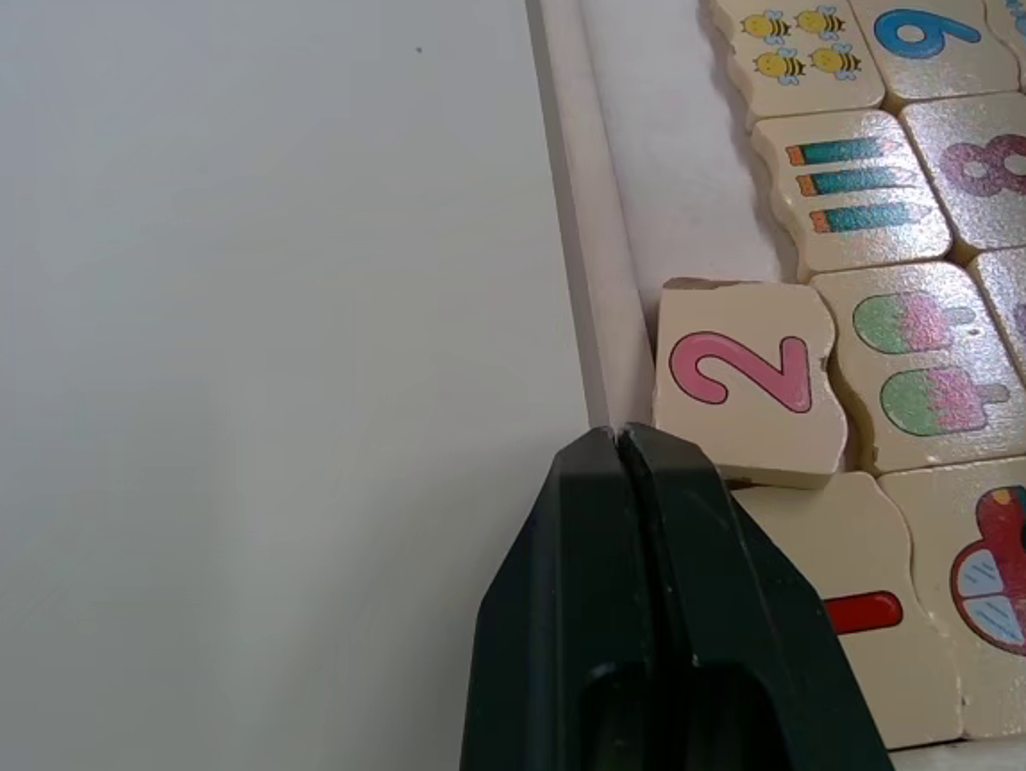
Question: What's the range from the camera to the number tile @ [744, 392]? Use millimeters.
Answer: I'd say 110 mm.

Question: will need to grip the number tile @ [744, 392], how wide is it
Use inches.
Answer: I'd say 1.1 in.

